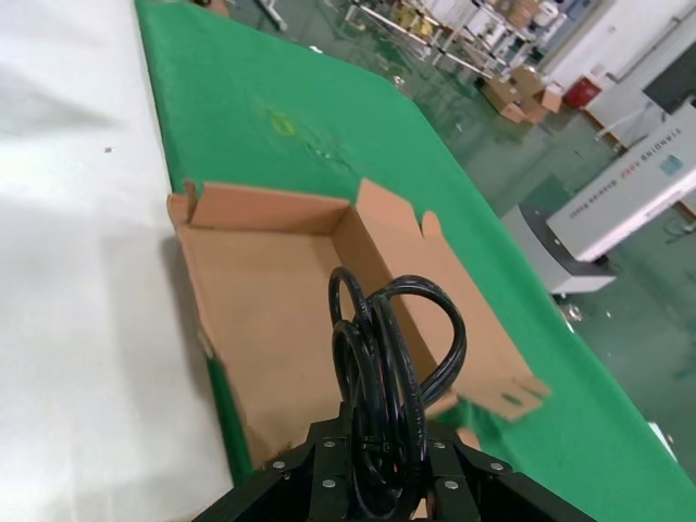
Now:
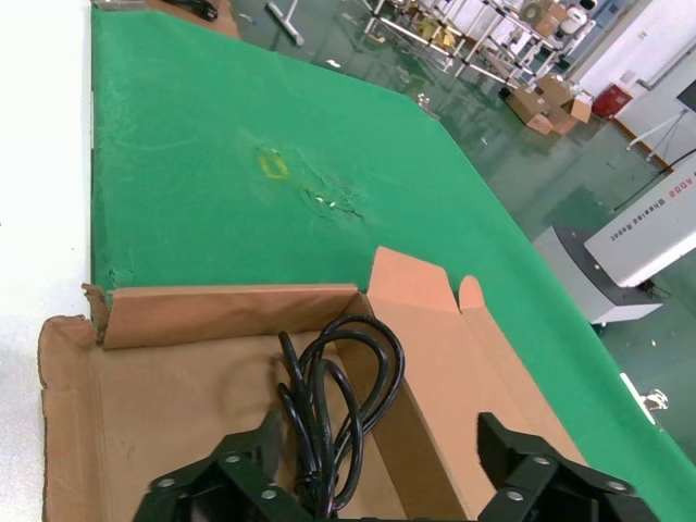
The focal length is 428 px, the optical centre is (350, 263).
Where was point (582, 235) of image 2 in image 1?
[544, 213]
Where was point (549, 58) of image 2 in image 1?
[522, 49]
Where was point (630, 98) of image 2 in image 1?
[599, 90]
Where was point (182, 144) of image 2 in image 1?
[217, 105]
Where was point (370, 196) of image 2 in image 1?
[356, 152]
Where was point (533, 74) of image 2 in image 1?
[507, 65]
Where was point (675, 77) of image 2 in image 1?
[642, 71]
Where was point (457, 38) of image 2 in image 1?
[434, 28]
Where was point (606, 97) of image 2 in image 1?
[577, 89]
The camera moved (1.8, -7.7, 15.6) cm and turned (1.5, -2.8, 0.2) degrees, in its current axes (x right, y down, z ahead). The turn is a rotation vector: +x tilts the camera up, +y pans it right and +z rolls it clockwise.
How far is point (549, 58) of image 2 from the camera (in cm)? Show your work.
Match in image 1: (522, 49)
Lens distortion: small
With the camera's turn undone = (522, 49) rotated by (-1.5, 2.8, -0.2) degrees = (544, 58)
Parallax in x = 544 − 549 = -5 px, too small to triangulate
Depth by eye ≈ 439.6 cm
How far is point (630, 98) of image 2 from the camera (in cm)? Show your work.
Match in image 1: (599, 90)
Lens distortion: small
With the camera's turn undone = (599, 90) rotated by (-1.5, 2.8, -0.2) degrees = (624, 97)
Parallax in x = 624 − 630 = -6 px, too small to triangulate
Depth by eye ≈ 579.2 cm
